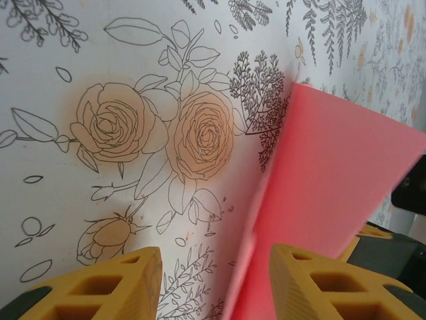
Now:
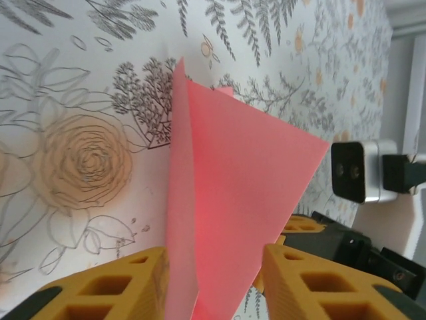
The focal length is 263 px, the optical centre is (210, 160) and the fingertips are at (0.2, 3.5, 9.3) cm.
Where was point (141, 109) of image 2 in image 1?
[247, 96]
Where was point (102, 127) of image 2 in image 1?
[219, 106]
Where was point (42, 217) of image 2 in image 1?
[166, 179]
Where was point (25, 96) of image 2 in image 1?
[176, 66]
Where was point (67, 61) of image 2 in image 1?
[208, 42]
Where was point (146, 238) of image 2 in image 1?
[229, 218]
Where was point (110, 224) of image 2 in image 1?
[208, 198]
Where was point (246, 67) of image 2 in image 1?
[322, 73]
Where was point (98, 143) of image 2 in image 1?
[214, 121]
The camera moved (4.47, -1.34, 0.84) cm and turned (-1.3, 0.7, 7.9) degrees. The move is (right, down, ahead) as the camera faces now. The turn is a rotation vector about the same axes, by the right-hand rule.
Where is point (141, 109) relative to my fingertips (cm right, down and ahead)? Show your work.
Match in image 1: (247, 96)
Lens distortion: small
Without the rotation = (247, 96) rotated by (1.3, -0.7, -7.9) degrees = (234, 85)
Disparity in x = 234 − 141 = 93 px
Pixels from centre = 234 − 210 = 24 px
Depth = (focal length × move right − pixels from centre × move ahead) / disparity = (263 × 4.47 − 24 × 0.84) / 93 = (1175.61 − 20.16) / 93 = 1155.45 / 93 = 12.4 cm
Right of the camera = (x − centre x) × depth / focal length = (141 − 210) × 12.4 / 263 = -3.3 cm
Down from the camera = (y − centre y) × depth / focal length = (109 − 160) × 12.4 / 263 = -2.4 cm
Offset = (right, down, depth) − fingertips = (-3.3, -2.4, 12.4) − (0.2, 3.5, 9.3) = (-3.5, -5.9, 3.1) cm
Between the fingers? no
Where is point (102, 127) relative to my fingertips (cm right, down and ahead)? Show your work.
Match in image 1: (219, 106)
Lens distortion: small
Without the rotation = (219, 106) rotated by (1.3, -0.7, -7.9) degrees = (208, 99)
Disparity in x = 208 − 102 = 106 px
Pixels from centre = 208 − 210 = -2 px
Depth = (focal length × move right − pixels from centre × move ahead) / disparity = (263 × 4.47 − (-2) × 0.84) / 106 = (1175.61 − (-1.68)) / 106 = 1177.29 / 106 = 11.1 cm
Right of the camera = (x − centre x) × depth / focal length = (102 − 210) × 11.1 / 263 = -4.6 cm
Down from the camera = (y − centre y) × depth / focal length = (127 − 160) × 11.1 / 263 = -1.4 cm
Offset = (right, down, depth) − fingertips = (-4.6, -1.4, 11.1) − (0.2, 3.5, 9.3) = (-4.8, -4.9, 1.8) cm
Between the fingers? no
